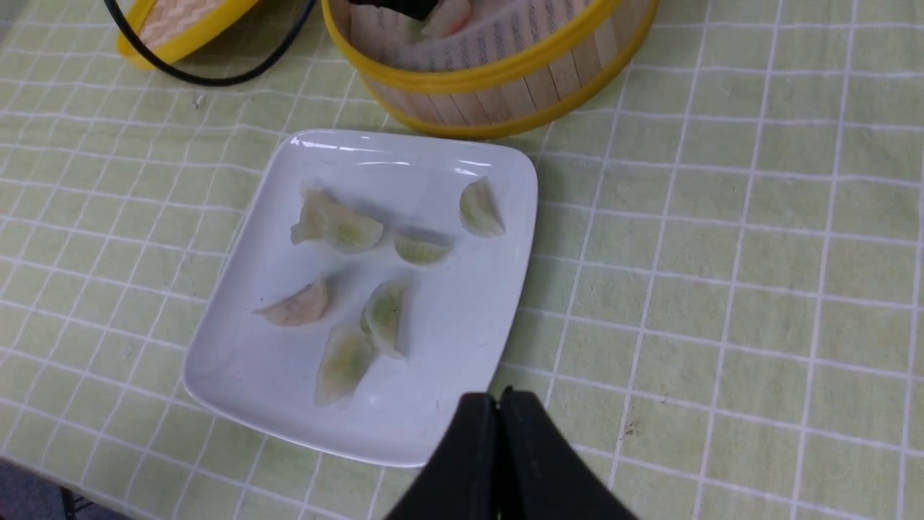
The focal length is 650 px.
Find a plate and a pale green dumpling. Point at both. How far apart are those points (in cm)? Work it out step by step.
Plate: at (399, 175), depth ≈ 50.6 cm
Pale green dumpling: at (482, 224), depth ≈ 45.8 cm
Offset across the image ≈ 7.6 cm
Depth offset = 50.6 - 45.8 = 4.8 cm
Straight-line distance = √(offset across the image² + depth offset²) = √(7.6² + 4.8²) = 9.0 cm
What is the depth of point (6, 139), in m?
0.725
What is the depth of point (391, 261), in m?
0.476
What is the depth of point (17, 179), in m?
0.685
